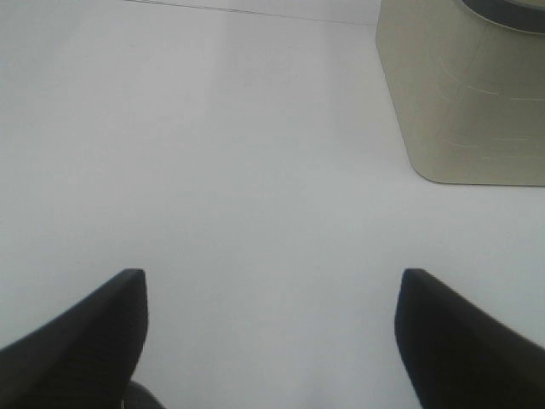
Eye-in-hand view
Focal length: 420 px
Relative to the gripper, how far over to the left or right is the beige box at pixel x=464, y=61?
Maybe 6.6in to the right.
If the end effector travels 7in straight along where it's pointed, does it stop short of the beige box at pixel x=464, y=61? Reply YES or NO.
YES
